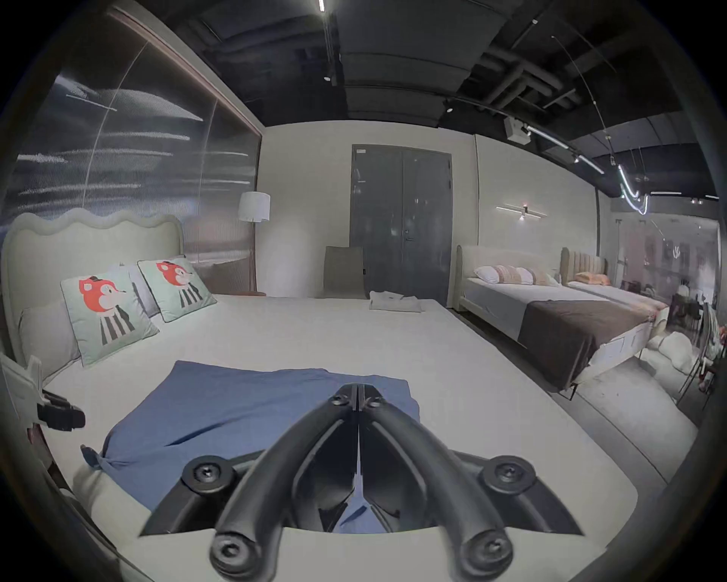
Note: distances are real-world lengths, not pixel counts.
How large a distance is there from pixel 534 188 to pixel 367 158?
9.439 ft

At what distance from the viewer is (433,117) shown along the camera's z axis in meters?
2.265

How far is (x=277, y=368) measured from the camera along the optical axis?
0.559 m

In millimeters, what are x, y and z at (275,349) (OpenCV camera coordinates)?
(-294, 193, 668)

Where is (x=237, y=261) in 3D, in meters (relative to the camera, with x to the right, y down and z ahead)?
(-1.567, -0.383, 2.382)

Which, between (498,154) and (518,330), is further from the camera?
(498,154)

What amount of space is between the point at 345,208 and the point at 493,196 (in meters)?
2.259

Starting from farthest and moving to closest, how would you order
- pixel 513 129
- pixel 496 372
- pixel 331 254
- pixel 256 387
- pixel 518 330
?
1. pixel 513 129
2. pixel 331 254
3. pixel 518 330
4. pixel 496 372
5. pixel 256 387

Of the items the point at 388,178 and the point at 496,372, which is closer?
the point at 496,372

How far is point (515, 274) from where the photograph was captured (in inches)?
93.92

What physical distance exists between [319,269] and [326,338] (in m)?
2.204

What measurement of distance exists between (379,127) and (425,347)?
10.240 feet

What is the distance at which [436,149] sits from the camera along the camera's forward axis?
2.591 metres

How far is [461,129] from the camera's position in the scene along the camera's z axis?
8.234 ft

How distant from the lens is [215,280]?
6.379 feet

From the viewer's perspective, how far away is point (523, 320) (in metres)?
1.482

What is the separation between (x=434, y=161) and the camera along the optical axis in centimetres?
263.1

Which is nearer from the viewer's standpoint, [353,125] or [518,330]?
[518,330]

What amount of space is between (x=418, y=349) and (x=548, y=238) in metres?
3.902

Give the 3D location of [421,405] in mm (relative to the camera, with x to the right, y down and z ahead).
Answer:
(129, 253, 431)

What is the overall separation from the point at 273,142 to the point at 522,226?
4101 mm

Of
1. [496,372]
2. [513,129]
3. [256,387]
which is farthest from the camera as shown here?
[513,129]

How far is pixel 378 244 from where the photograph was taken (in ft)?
9.388
